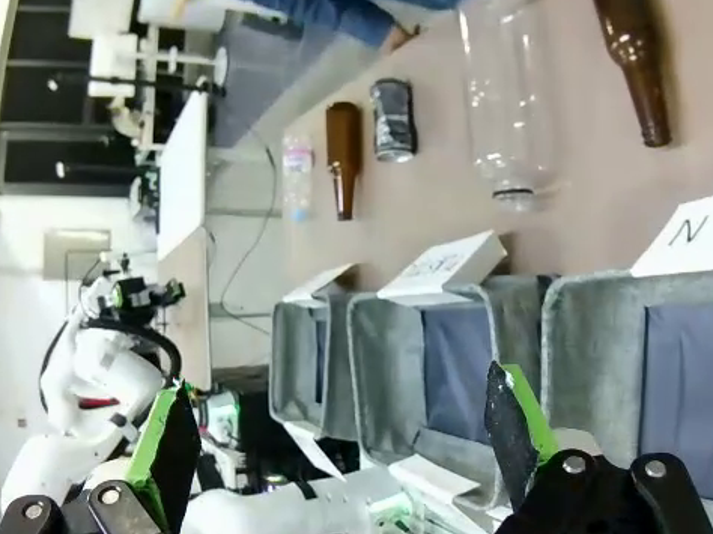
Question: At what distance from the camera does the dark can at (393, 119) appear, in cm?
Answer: 73.0cm

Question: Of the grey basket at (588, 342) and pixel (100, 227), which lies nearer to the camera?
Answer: the grey basket at (588, 342)

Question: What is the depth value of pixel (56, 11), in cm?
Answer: 397.5cm

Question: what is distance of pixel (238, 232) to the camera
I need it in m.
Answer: 1.769m

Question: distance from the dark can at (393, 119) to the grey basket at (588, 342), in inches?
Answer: 16.8in

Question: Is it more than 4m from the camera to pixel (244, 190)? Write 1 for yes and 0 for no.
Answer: 0

